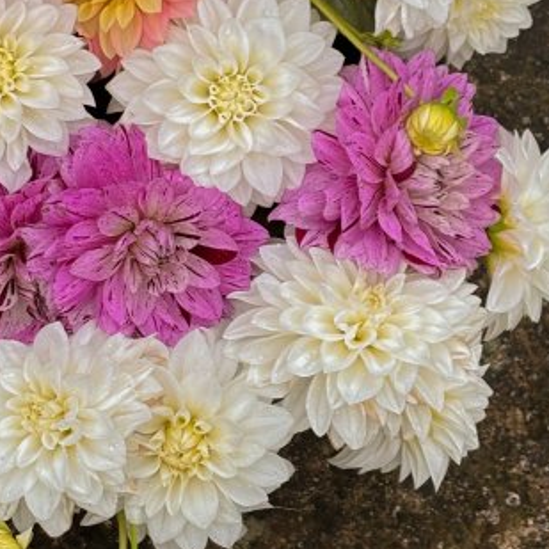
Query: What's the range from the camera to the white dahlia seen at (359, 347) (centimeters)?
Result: 99.2 cm
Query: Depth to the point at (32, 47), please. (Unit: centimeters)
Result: 99.4 cm
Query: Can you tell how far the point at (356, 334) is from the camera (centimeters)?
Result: 99.2 cm
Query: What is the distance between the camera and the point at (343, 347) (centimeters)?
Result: 99.4 cm
